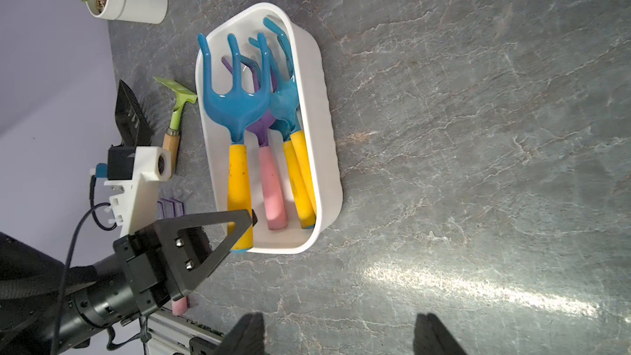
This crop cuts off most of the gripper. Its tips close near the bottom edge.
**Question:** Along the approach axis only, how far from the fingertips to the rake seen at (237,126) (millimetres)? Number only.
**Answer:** 223

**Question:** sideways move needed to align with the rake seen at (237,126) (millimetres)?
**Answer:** left 103

